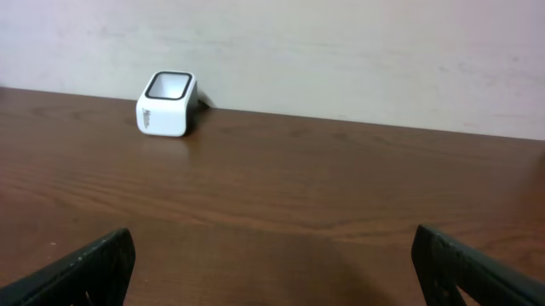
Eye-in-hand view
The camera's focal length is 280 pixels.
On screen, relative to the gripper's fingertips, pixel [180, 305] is lower.
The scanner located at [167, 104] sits 46.2 centimetres from the camera.
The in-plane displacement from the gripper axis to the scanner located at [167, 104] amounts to 17.5 centimetres to the left and 4.8 centimetres down.
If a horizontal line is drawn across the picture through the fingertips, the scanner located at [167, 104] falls above it.
